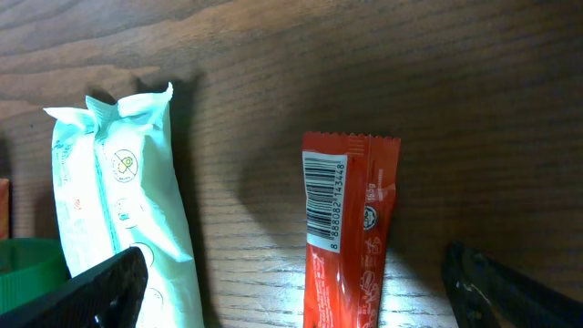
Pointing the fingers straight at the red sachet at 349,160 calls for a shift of 2.0 cm to the right and 3.0 cm up.
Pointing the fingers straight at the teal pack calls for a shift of 6.7 cm to the left and 0.9 cm up.
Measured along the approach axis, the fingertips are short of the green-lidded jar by 3.9 cm.
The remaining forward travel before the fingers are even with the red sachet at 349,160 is 1.9 cm.
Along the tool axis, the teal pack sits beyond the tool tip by 2.7 cm.
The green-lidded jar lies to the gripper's left.
